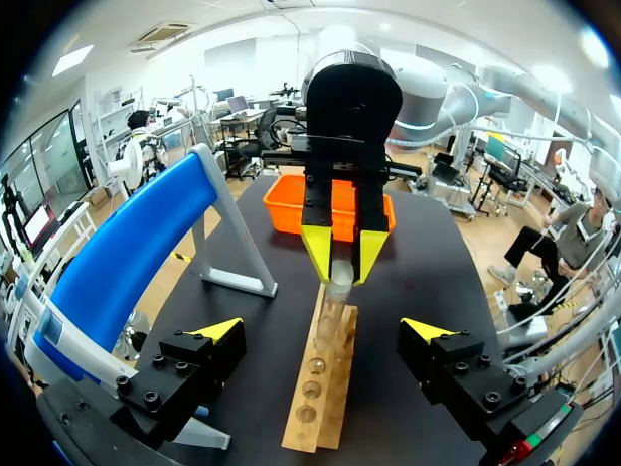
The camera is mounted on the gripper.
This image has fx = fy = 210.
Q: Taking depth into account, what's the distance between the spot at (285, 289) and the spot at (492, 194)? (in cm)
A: approx. 368.7 centimetres
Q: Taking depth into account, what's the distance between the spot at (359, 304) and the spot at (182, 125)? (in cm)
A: approx. 348.0 centimetres
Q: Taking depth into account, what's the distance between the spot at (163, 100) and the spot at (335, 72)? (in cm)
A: approx. 276.0 centimetres
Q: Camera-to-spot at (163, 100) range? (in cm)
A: approx. 168.0 centimetres
